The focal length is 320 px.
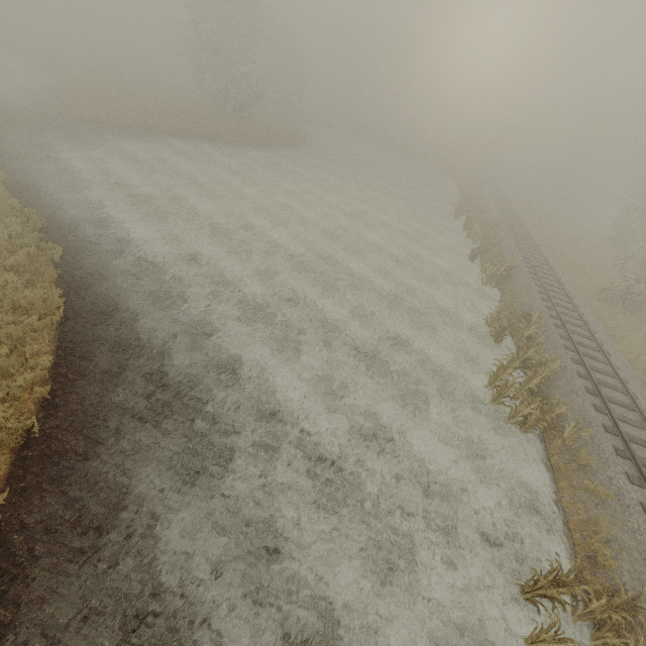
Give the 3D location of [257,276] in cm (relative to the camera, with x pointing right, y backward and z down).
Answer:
(-315, -1561, -227)

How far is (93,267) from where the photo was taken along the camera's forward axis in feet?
42.2

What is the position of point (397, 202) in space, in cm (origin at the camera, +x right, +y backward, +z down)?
(730, -3178, -1187)

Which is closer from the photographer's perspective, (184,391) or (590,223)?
(184,391)

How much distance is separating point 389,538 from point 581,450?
7.01m

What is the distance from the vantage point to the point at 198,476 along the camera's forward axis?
7930mm

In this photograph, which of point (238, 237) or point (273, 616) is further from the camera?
point (238, 237)

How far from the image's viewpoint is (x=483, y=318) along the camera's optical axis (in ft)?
58.9

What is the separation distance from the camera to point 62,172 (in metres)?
18.8

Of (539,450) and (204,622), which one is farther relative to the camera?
(539,450)

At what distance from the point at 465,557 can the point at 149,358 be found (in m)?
10.4

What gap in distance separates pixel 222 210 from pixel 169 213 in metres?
3.35

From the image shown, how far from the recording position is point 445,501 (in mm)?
9109

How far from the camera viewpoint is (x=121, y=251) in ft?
46.7

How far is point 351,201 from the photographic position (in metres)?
28.6

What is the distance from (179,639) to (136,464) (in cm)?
355

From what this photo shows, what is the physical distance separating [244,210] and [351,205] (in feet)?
33.8

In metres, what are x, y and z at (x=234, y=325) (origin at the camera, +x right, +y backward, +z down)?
(-3.40, -12.44, 0.10)

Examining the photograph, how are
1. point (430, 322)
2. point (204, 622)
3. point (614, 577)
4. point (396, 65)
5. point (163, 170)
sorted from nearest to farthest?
1. point (204, 622)
2. point (614, 577)
3. point (430, 322)
4. point (163, 170)
5. point (396, 65)

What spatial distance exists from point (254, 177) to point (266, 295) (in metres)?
17.0

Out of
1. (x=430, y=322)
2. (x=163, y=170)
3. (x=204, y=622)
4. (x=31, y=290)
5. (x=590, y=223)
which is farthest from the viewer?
(x=590, y=223)

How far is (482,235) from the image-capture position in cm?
2686
